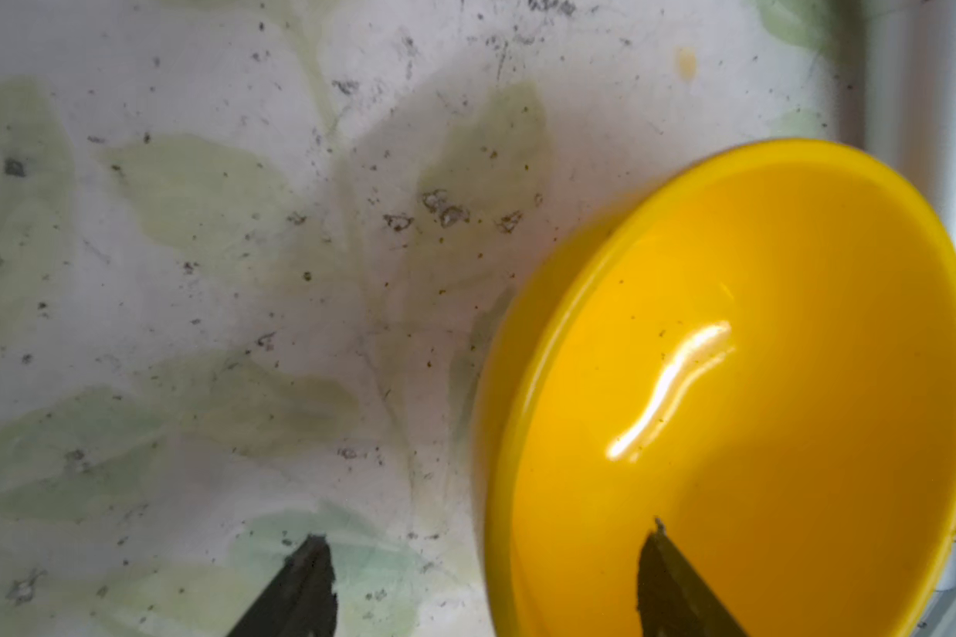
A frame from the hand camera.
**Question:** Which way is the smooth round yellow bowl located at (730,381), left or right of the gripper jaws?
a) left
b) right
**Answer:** b

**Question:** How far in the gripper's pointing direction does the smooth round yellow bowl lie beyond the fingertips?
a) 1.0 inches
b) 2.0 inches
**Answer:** b

